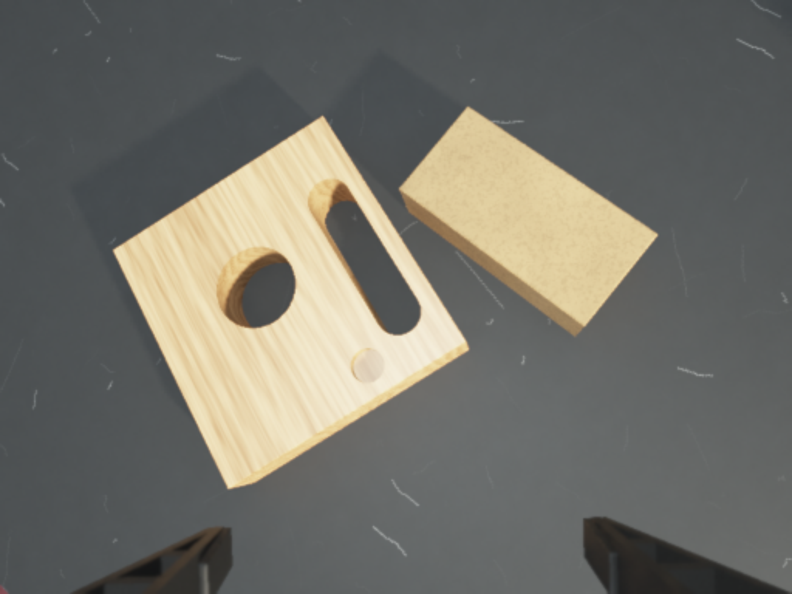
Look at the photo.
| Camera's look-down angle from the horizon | 75 degrees |
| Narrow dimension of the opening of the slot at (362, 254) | 0.025 m |
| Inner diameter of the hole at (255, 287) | 0.046 m |
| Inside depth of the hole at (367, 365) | 0.007 m |
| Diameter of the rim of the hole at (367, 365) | 0.018 m |
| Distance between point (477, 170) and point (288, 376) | 0.147 m |
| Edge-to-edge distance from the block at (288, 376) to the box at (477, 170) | 0.014 m |
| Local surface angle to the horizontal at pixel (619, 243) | 0 degrees |
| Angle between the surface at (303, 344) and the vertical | 90 degrees |
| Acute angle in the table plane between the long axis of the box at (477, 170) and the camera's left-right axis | 40 degrees |
